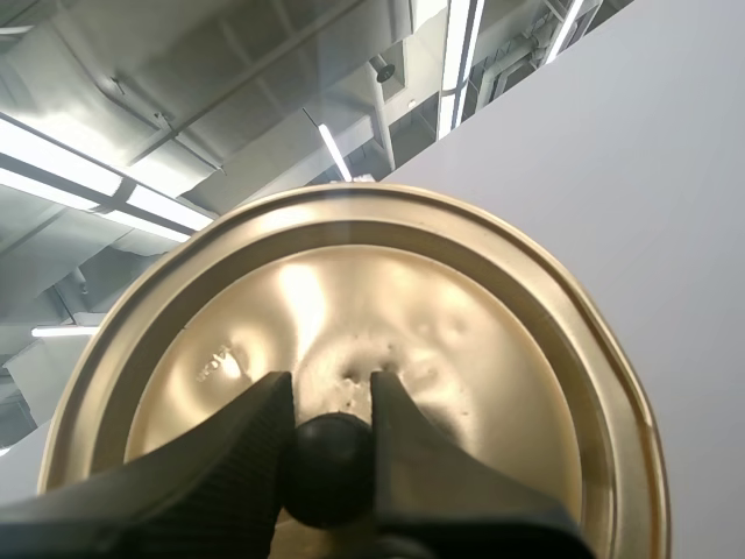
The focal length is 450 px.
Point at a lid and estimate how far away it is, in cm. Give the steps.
Position in the image: (466, 351)
Endpoints: (104, 324), (639, 388)
Size in pixels = sqrt((639 - 104)^2 + (388 - 324)^2) = 539 px
Real size: about 15.2 cm
Depth = focal length * real size / size in pixels = 450 * 15.2 / 539 = 12.7 cm
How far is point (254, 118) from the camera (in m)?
2.175
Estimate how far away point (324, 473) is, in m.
0.109
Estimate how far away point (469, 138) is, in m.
0.483
